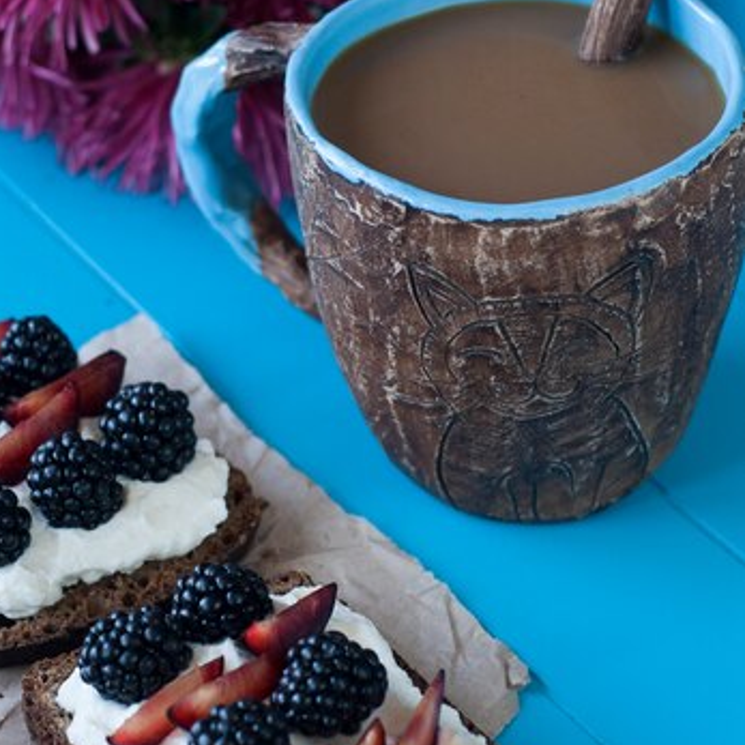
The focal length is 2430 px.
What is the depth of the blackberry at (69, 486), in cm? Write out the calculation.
Edges: (75, 431), (75, 529)
Real size ≈ 2.1 cm
Apparent size = 529 - 431 = 98 px
Distance = focal length × real size / apparent size = 2430 × 2.1 / 98 = 52.1 cm
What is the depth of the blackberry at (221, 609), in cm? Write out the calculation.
Edges: (170, 604), (273, 604)
Real size ≈ 2.1 cm
Apparent size = 273 - 170 = 103 px
Distance = focal length × real size / apparent size = 2430 × 2.1 / 103 = 49.5 cm
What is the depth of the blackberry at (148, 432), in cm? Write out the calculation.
Edges: (148, 381), (148, 481)
Real size ≈ 2.2 cm
Apparent size = 481 - 381 = 100 px
Distance = focal length × real size / apparent size = 2430 × 2.2 / 100 = 53.5 cm
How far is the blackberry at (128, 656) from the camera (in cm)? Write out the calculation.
Edges: (84, 682), (174, 623)
Real size ≈ 2.2 cm
Apparent size = √((174 - 84)² + (682 - 623)²) = 108 px
Distance = focal length × real size / apparent size = 2430 × 2.2 / 108 = 49.5 cm
